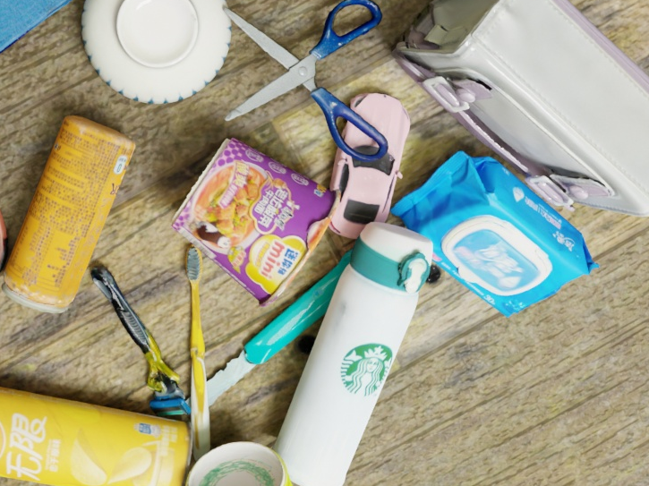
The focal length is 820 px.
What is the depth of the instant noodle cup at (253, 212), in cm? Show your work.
Opposite edges: (197, 179), (310, 255)
Physical size parallel to the image plane ≈ 10.5 cm
Size in the image = sqrt((310 - 197)^2 + (255 - 179)^2) = 136 px
Distance from the camera = focal length * physical size / size in the image = 820 * 10.5 / 136 = 63.3 cm
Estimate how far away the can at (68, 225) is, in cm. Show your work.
Opposite edges: (102, 125), (30, 307)
Physical size parallel to the image plane ≈ 15.2 cm
Size in the image = sqrt((102 - 30)^2 + (307 - 125)^2) = 196 px
Distance from the camera = focal length * physical size / size in the image = 820 * 15.2 / 196 = 63.6 cm
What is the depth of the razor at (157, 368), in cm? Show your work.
Opposite edges: (103, 266), (172, 417)
Physical size parallel to the image plane ≈ 13.8 cm
Size in the image = sqrt((172 - 103)^2 + (417 - 266)^2) = 166 px
Distance from the camera = focal length * physical size / size in the image = 820 * 13.8 / 166 = 68.2 cm
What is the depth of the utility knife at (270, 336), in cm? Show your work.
Opposite edges: (207, 390), (349, 262)
Physical size parallel to the image plane ≈ 16.4 cm
Size in the image = sqrt((349 - 207)^2 + (390 - 262)^2) = 191 px
Distance from the camera = focal length * physical size / size in the image = 820 * 16.4 / 191 = 70.4 cm
